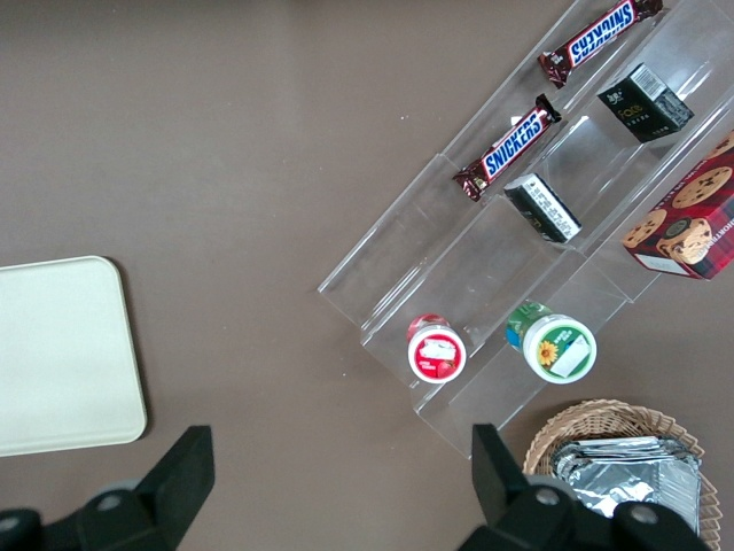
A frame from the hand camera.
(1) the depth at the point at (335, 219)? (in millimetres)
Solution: 582
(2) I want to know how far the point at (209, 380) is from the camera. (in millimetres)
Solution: 612
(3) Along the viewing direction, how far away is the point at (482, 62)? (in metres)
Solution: 0.553
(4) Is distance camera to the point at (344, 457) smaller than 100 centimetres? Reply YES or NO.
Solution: YES
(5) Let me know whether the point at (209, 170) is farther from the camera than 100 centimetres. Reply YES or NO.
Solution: NO
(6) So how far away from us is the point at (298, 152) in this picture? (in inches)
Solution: 22.6
